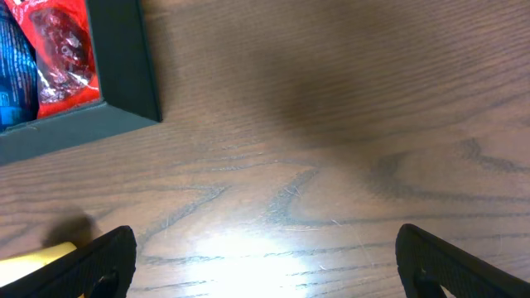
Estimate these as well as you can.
Query: Relative to the hand, does the blue packet fall on the left or right?
Result: Left
Query: Relative to the hand, does the red candy bag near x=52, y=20 fall on the left or right?
Result: Left
Query: What forward advance puts the fingertips level with the red candy bag, in metres?
Result: Around 0.179 meters
